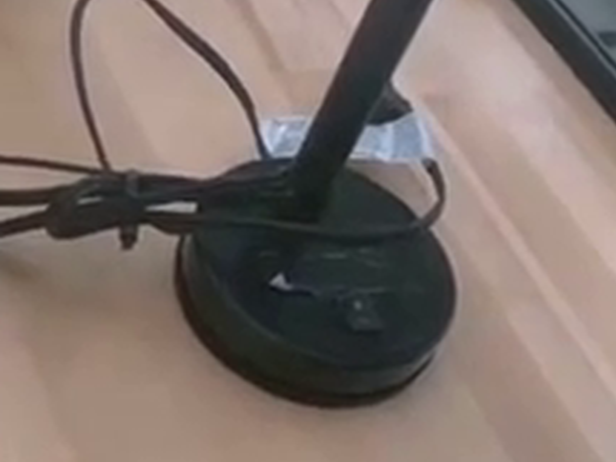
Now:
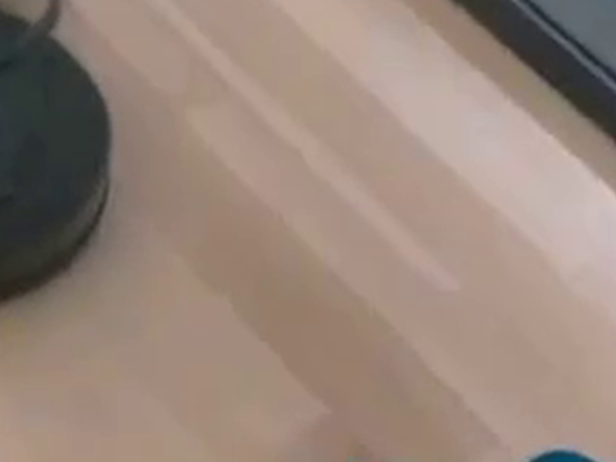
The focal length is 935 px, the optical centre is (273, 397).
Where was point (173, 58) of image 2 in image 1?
[500, 259]
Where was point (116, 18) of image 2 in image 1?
[461, 218]
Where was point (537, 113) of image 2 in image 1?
out of view
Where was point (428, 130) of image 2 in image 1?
out of view
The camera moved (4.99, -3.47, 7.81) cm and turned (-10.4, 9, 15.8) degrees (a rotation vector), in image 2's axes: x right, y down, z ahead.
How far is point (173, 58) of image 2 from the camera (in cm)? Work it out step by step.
Same point in image 1: (500, 259)
Lens distortion: small
With the camera's turn undone = (500, 259) rotated by (10.4, -9, -15.8) degrees = (287, 47)
Parallax in x = 287 - 173 = 114 px
Pixels from centre = 287 - 273 = 14 px
Depth = (focal length * move right - pixels from centre * move ahead) / parallax = (935 * 4.99 - 14 * 7.81) / 114 = (4665.65 - 109.34) / 114 = 4556.31 / 114 = 40.0 cm
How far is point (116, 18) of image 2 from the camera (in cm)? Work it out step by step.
Same point in image 1: (461, 218)
Lens distortion: small
With the camera's turn undone = (461, 218) rotated by (10.4, -9, -15.8) degrees = (238, 13)
Parallax in x = 238 - 116 = 122 px
Pixels from centre = 238 - 273 = -35 px
Depth = (focal length * move right - pixels from centre * move ahead) / parallax = (935 * 4.99 - (-35) * 7.81) / 122 = (4665.65 - (-273.35)) / 122 = 4939 / 122 = 40.5 cm
